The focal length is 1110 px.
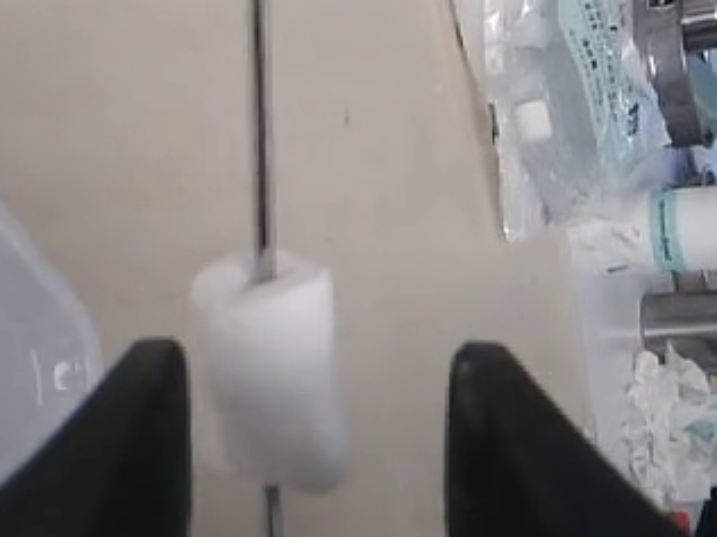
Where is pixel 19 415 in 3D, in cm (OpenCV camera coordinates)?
(-9.3, 4.0, 31.2)

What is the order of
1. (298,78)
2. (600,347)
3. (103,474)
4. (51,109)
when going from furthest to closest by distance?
(600,347), (298,78), (51,109), (103,474)

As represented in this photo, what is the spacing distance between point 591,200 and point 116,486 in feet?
2.43

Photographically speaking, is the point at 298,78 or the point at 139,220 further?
the point at 298,78

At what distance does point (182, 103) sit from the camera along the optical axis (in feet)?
1.33

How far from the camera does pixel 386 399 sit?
0.55m

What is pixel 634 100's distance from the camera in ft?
2.78

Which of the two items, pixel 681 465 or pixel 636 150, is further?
pixel 681 465

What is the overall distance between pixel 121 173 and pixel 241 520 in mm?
136

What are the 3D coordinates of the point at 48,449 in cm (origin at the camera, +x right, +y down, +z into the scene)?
(-2.5, 1.5, 9.4)

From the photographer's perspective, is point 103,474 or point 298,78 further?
point 298,78

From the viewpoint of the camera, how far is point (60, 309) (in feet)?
1.06

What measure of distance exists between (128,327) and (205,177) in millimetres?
75

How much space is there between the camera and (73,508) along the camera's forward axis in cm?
8.5

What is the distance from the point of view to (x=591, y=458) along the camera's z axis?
0.10 meters

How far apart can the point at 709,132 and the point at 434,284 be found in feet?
2.54

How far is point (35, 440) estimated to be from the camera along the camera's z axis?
317mm

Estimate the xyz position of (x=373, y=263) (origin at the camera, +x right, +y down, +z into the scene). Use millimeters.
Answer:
(7, -2, 547)

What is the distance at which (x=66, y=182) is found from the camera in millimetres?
344

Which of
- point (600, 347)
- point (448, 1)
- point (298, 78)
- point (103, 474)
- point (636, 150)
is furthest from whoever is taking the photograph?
point (600, 347)

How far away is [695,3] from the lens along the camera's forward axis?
1.21m

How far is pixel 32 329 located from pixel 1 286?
17 mm

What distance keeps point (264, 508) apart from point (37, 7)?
206 mm
